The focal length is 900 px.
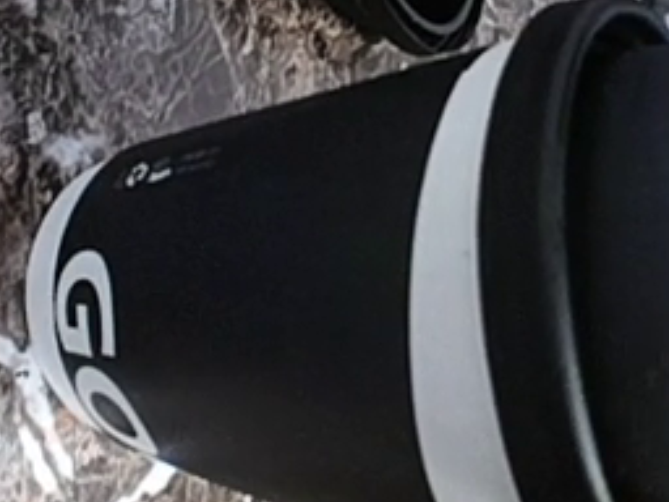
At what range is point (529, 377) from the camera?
0.089 metres

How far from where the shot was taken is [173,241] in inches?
4.95

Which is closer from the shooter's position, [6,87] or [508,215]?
[508,215]

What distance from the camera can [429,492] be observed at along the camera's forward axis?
0.100 m

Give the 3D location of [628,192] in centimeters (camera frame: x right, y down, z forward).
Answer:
(3.1, -0.6, 9.2)

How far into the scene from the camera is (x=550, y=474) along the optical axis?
8.9cm

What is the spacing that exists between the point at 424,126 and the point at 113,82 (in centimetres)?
9.8

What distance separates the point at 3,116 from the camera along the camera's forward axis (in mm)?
162

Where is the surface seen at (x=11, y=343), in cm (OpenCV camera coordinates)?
(-6.1, 1.9, 16.4)

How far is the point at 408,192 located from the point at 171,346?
0.042 meters

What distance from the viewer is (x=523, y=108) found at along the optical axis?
0.097 meters

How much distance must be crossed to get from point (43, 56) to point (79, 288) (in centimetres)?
5.6

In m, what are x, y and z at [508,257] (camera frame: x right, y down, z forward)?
(0.018, 0.001, 0.091)

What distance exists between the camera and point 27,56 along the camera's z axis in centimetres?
16.6

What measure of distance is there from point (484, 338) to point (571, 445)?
0.014 meters

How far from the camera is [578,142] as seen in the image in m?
0.097

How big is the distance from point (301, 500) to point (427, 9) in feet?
0.607

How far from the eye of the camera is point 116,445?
183mm
